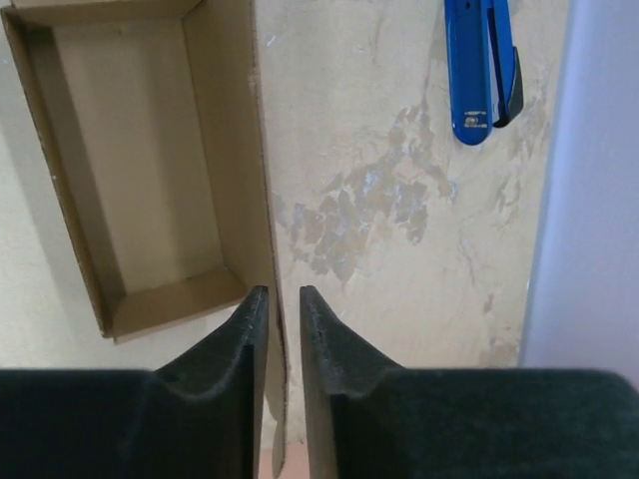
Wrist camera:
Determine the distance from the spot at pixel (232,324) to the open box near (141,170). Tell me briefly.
20.8 cm or so.
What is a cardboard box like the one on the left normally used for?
It is used for storing or carrying things.
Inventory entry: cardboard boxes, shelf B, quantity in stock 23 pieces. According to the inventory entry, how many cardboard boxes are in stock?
There are 23 pieces in stock.
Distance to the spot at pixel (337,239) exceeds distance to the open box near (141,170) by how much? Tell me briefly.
9.8 cm more distance.
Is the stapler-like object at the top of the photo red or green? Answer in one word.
Blue.
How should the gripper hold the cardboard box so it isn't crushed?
Gently, by one side wall.
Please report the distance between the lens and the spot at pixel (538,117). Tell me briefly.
Depth: 46.2 cm.
